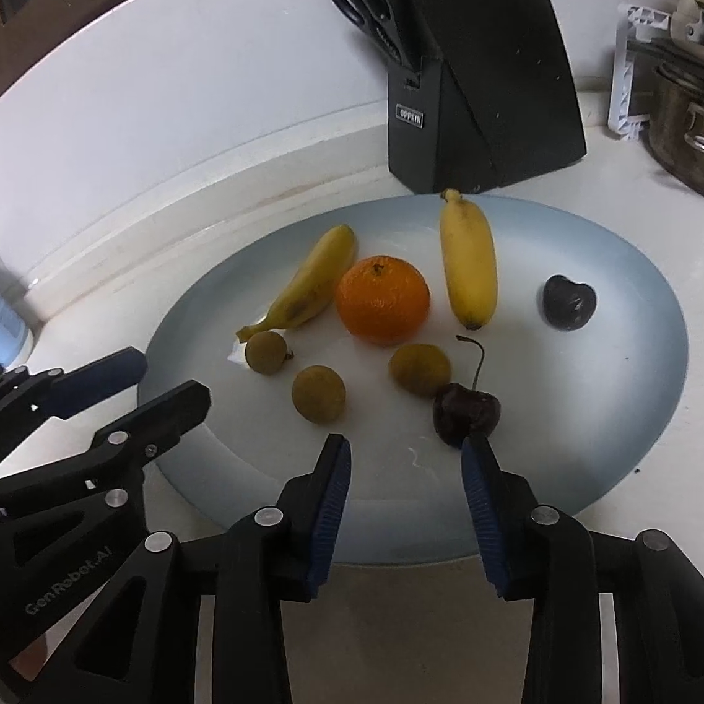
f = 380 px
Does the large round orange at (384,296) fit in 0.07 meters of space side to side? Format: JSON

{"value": true}

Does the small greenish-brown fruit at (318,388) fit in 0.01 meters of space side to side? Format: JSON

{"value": false}

